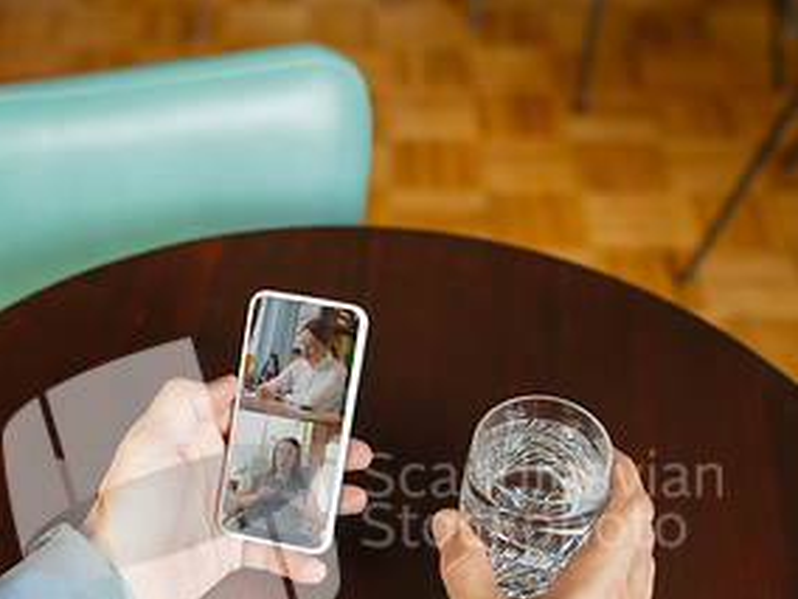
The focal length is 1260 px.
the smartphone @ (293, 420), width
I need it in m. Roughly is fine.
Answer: 0.07
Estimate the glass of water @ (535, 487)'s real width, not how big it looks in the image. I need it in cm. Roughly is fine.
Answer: 8
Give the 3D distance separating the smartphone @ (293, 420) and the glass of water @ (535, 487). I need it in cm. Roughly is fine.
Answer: 15
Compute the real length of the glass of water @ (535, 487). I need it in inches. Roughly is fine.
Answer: 5
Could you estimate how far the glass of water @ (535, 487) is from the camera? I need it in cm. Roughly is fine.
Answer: 75
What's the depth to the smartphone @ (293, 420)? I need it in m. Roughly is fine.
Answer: 0.72
